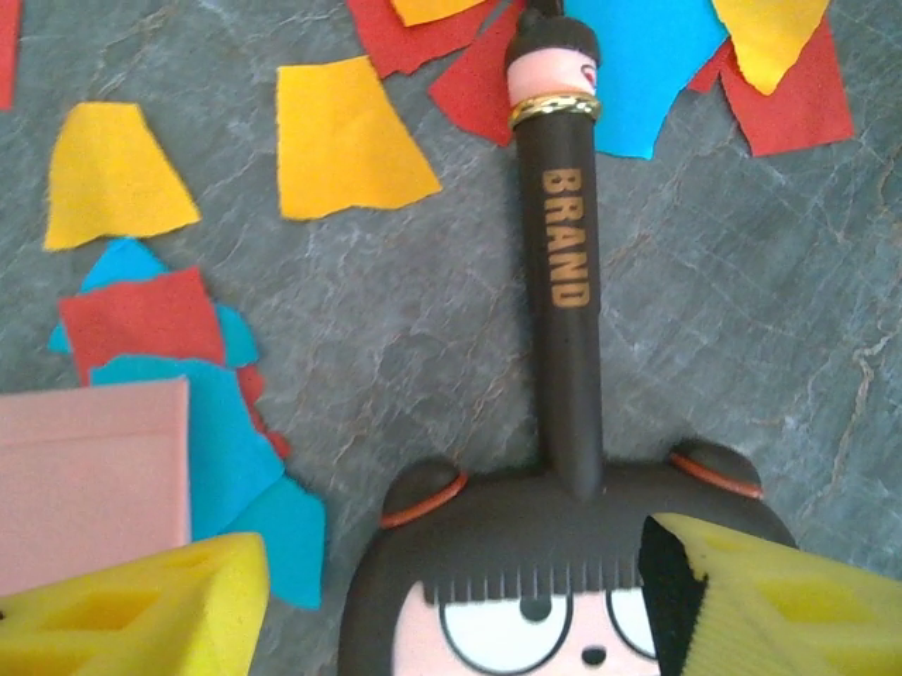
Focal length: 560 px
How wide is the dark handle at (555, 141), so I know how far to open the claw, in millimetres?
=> 20 mm
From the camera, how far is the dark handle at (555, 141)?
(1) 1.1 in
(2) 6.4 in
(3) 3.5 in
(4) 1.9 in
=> (2) 6.4 in
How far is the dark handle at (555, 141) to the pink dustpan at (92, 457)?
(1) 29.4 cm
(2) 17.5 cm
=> (2) 17.5 cm
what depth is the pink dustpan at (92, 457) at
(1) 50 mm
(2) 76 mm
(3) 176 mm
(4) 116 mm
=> (3) 176 mm
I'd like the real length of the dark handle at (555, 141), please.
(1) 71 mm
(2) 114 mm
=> (2) 114 mm
